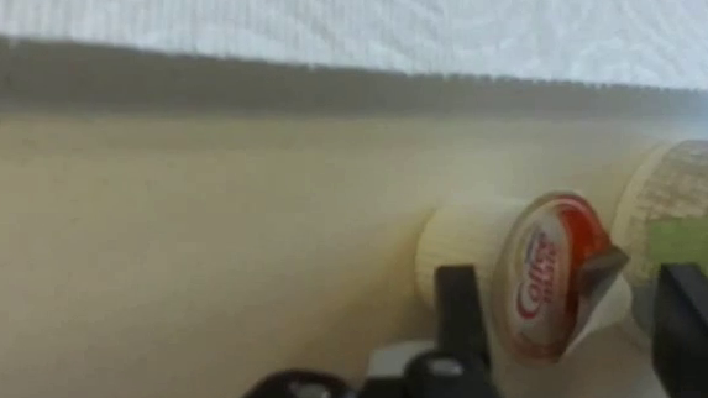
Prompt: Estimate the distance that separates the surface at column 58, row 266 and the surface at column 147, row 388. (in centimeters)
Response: 2.7 cm

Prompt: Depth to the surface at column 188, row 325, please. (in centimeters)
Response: 15.8 cm

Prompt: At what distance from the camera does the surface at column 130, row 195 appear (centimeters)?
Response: 14.8 cm

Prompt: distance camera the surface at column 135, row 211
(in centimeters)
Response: 14.9 cm

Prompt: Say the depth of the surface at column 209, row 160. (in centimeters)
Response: 15.6 cm

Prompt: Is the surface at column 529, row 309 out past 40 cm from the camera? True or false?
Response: false

